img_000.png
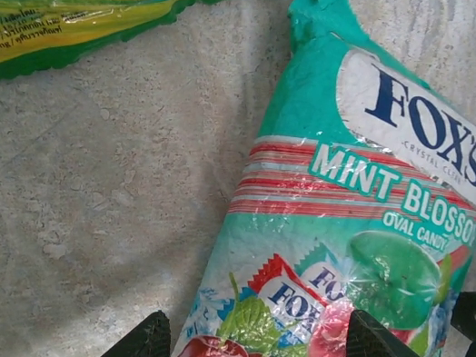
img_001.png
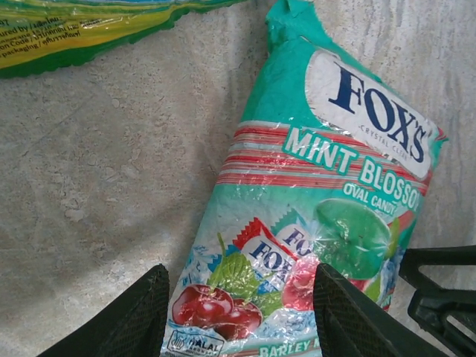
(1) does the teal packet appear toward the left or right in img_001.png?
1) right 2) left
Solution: 1) right
